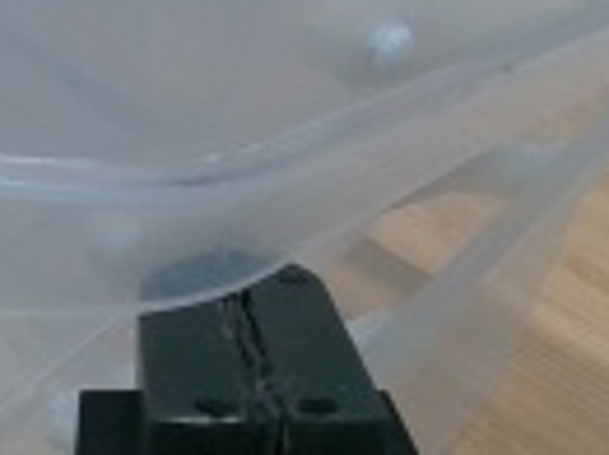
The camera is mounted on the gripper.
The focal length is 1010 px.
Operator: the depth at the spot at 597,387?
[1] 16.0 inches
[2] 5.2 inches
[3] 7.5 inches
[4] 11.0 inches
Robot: [4] 11.0 inches
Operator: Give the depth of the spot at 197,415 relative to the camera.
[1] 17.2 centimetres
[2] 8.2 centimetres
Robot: [2] 8.2 centimetres
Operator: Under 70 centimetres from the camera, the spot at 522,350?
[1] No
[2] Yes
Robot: [2] Yes
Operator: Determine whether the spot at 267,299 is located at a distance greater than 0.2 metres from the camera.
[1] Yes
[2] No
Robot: [2] No
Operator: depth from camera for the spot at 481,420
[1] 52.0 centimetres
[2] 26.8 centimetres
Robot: [2] 26.8 centimetres
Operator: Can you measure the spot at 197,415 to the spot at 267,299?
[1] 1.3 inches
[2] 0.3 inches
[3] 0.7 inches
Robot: [1] 1.3 inches
